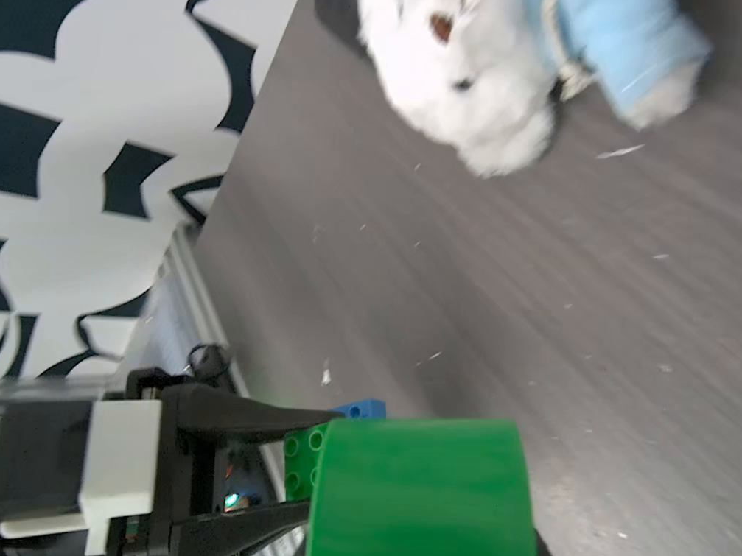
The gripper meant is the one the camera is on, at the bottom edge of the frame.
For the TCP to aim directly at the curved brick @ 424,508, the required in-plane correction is 0.1 cm left and 2.7 cm up.
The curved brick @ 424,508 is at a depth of 7.1 cm.
